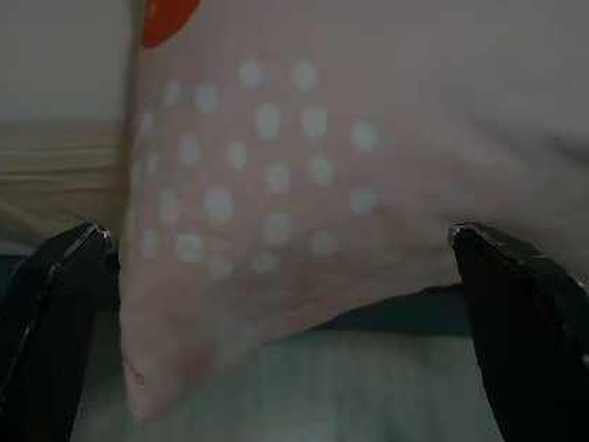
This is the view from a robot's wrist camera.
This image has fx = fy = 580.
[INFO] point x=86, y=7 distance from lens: 445mm
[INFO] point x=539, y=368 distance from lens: 86mm
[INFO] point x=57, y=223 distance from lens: 509mm
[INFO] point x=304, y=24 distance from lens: 279mm
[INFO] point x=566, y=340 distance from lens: 80mm
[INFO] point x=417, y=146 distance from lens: 271mm
